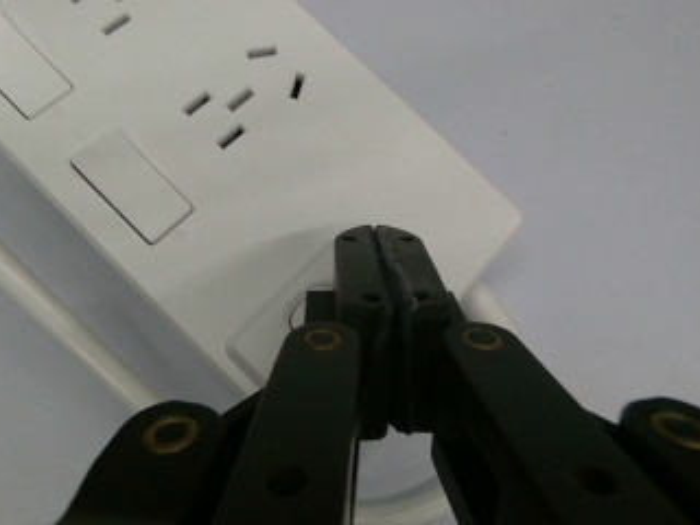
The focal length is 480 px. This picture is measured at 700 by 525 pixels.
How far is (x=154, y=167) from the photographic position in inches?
4.58

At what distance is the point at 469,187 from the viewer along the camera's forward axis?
129mm

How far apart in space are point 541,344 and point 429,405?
83mm

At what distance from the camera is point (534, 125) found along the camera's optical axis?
0.17 metres

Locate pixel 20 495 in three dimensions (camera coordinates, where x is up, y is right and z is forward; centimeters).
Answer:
(-5.8, -8.2, 11.6)

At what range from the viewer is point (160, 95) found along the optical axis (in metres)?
0.12

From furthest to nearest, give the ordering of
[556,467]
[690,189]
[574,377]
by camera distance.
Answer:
[690,189] > [574,377] > [556,467]

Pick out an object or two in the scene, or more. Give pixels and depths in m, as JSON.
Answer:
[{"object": "white power strip", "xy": [206, 165], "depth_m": 0.119}]

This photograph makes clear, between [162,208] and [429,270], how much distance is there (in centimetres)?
6.7

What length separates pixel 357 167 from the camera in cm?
12.5

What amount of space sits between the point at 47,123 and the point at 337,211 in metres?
0.07

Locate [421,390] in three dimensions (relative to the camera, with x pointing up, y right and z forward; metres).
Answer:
(-0.021, 0.012, 0.080)

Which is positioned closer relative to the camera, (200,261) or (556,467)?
(556,467)

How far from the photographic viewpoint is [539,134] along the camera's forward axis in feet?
0.55

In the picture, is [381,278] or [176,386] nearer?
[381,278]

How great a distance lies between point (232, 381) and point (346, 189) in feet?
0.18

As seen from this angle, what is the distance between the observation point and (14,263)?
105 mm

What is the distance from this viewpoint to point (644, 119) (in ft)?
0.58
